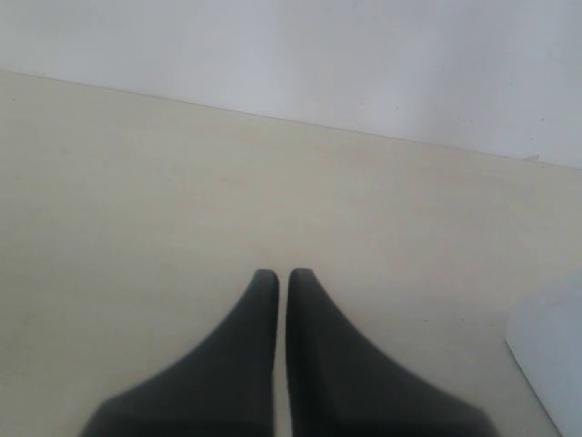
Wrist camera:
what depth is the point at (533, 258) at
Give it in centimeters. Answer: The camera is 48 centimeters from the point at (533, 258).
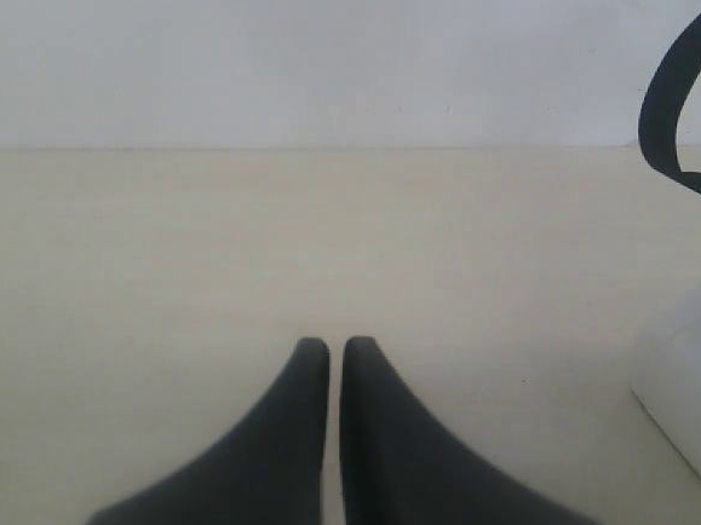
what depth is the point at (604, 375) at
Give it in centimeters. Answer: The camera is 39 centimeters from the point at (604, 375).
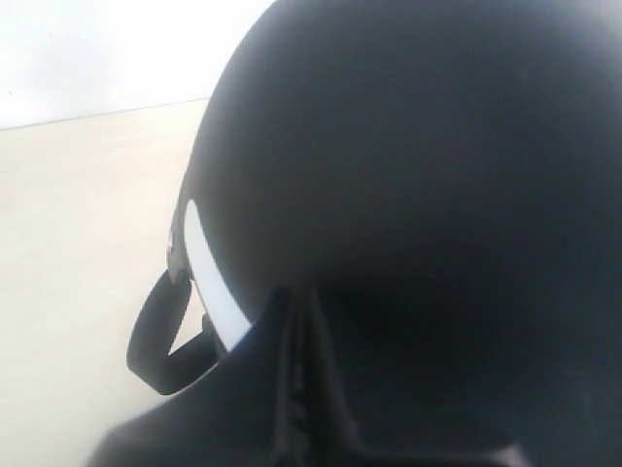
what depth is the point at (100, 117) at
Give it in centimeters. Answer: The camera is 60 centimeters from the point at (100, 117).
